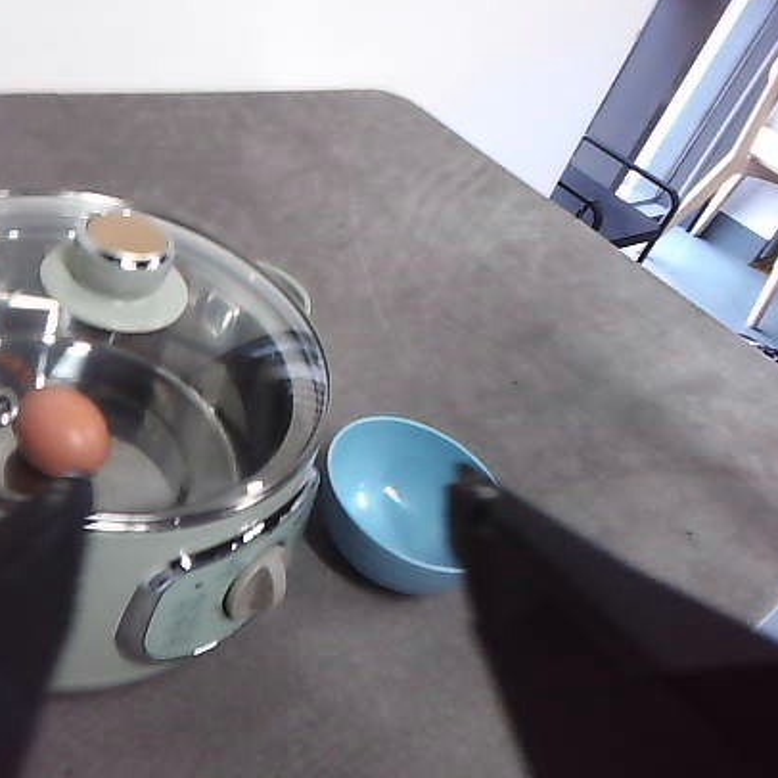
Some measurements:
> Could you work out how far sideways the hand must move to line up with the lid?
6.6 centimetres left
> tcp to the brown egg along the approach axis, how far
~30.3 centimetres
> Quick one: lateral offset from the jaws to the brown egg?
11.2 centimetres left
